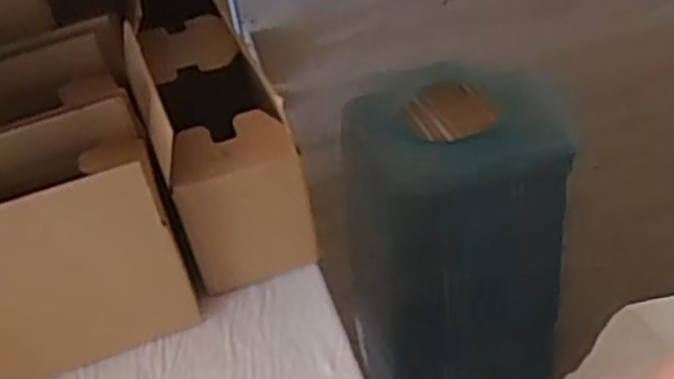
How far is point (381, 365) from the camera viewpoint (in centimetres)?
145.9

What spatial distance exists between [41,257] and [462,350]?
35.02 inches

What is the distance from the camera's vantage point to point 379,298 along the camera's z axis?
1367 millimetres

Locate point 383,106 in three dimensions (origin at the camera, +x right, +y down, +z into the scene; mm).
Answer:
(74, -133, 1302)

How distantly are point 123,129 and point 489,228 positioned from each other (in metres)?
0.648

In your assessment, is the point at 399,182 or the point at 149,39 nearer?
the point at 149,39

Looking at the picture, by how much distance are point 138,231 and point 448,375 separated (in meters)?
0.865

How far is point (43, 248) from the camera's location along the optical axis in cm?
72.5

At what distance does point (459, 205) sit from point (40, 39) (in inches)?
25.34

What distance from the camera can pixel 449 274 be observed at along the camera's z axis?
4.358 ft

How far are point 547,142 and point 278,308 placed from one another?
0.552 metres

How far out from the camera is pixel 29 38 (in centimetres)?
85.5

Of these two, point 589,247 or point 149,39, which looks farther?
point 589,247

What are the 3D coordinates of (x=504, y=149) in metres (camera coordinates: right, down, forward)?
(0.245, -0.059, 1.183)

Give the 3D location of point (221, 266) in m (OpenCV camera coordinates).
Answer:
(-0.124, 0.082, 0.857)

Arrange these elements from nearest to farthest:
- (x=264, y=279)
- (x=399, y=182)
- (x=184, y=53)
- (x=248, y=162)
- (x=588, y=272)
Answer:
(x=248, y=162) < (x=264, y=279) < (x=184, y=53) < (x=399, y=182) < (x=588, y=272)

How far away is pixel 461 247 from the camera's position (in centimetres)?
128.9

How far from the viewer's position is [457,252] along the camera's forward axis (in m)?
1.293

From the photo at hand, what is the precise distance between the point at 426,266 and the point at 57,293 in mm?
693

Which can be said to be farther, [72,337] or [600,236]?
[600,236]

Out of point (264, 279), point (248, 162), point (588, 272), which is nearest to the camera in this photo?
point (248, 162)

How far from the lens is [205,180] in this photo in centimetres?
78.7

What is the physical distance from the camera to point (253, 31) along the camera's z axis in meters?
2.546
